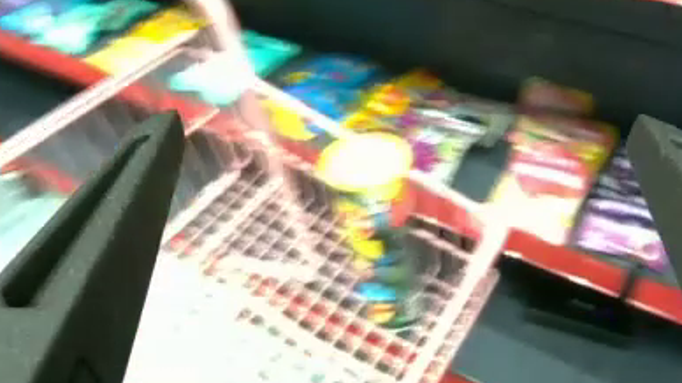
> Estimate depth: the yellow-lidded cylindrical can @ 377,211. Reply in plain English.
Somewhere near 467 millimetres.
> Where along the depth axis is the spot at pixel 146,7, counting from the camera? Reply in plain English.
About 1241 millimetres.
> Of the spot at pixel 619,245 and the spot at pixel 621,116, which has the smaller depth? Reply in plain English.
The spot at pixel 619,245 is closest.
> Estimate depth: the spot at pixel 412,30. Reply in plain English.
Close to 1006 millimetres.
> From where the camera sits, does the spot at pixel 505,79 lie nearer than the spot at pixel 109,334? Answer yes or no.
No.
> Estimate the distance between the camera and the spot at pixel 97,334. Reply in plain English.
Its depth is about 86 millimetres.
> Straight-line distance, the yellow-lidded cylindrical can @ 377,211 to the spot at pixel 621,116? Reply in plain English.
Close to 628 millimetres.
